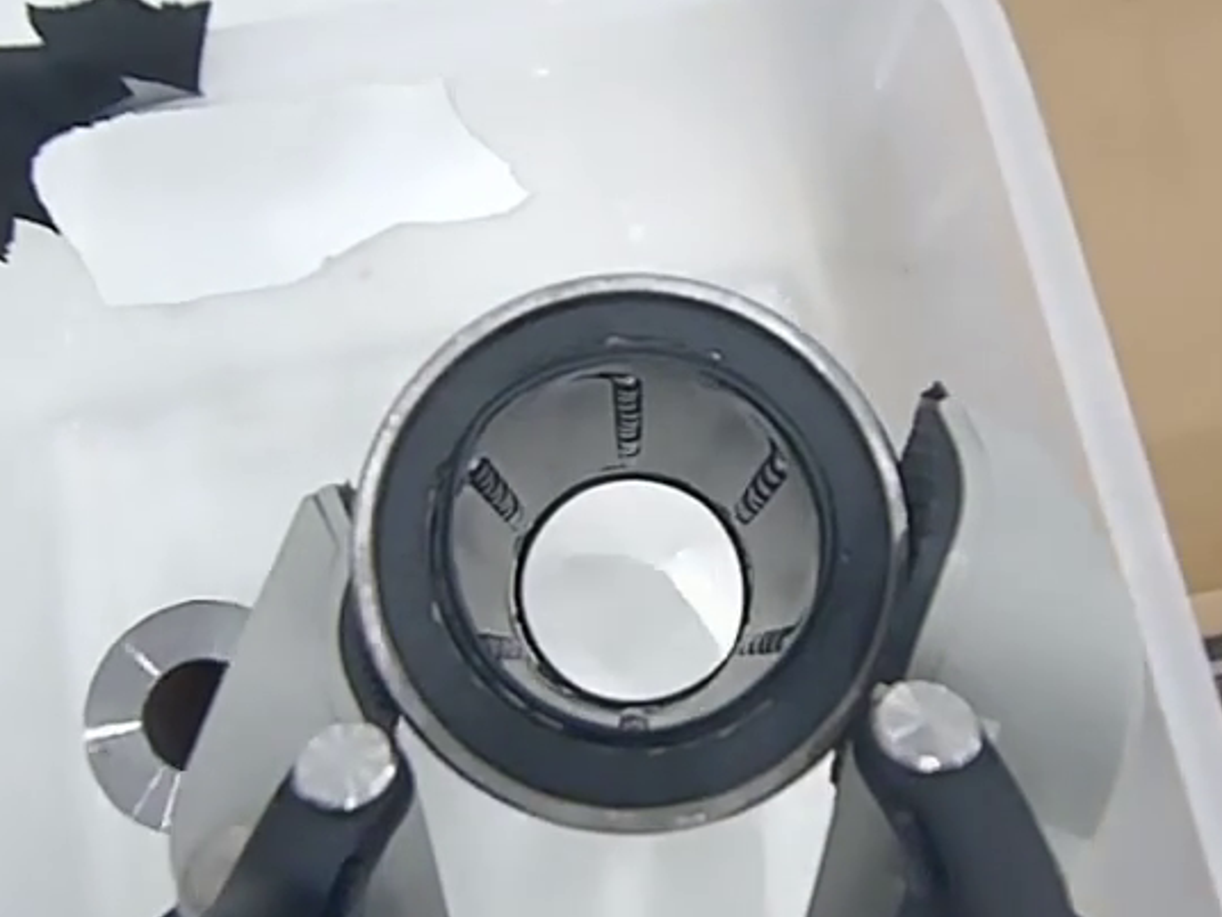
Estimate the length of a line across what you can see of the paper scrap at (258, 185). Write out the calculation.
True span ≈ 7.0 cm
Edge pixels: (62, 235), (472, 132)
Span in pixels = sqrt((472 - 62)^2 + (235 - 132)^2) = 423 px
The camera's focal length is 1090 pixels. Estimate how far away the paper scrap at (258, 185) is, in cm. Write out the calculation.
Distance from the camera = focal length * true span / span in pixels = 1090 * 7.0 / 423 = 18.0 cm
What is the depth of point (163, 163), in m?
0.167
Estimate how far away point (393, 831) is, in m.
0.084
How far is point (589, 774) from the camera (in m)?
0.103
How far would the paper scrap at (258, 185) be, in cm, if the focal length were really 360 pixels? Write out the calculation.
Distance from the camera = focal length * true span / span in pixels = 360 * 7.0 / 423 = 6.0 cm
